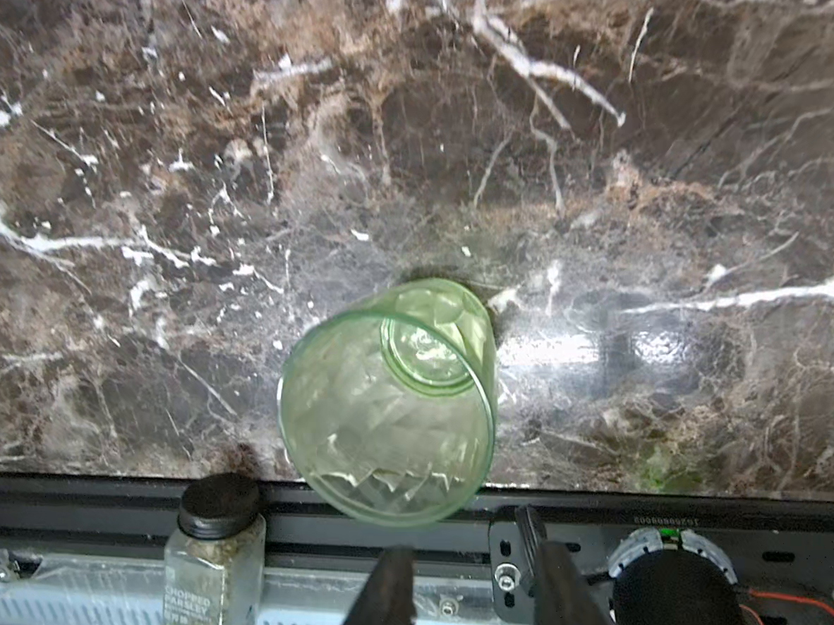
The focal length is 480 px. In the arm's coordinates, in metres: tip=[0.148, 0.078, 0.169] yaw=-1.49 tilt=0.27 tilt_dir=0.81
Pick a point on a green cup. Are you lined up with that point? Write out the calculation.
Green cup: at (396, 477)
Going straight down, the gripper lands at: (526, 315)
Error right in the image: about -0.049 m
Error up in the image: about -0.049 m
Image right, in the arm's axes = (cos(yaw), sin(yaw)) = (cos(-1.49), sin(-1.49)) = (0.081, -0.997)
Image up, in the arm's axes = (-sin(yaw), cos(yaw)) = (0.997, 0.081)
Move = error right * image right + error up * image up = -0.049 * (0.081, -0.997) + (-0.049) * (0.997, 0.081) = (-0.053, 0.045) m
Goal = tip + move = (0.148, 0.078) + (-0.053, 0.045) = (0.095, 0.123) m
Length of the move = sqrt((-0.053)^2 + 0.045^2) = 0.070 m
Lined up (within 0.02 m)? 0.070 >= 0.02, so no
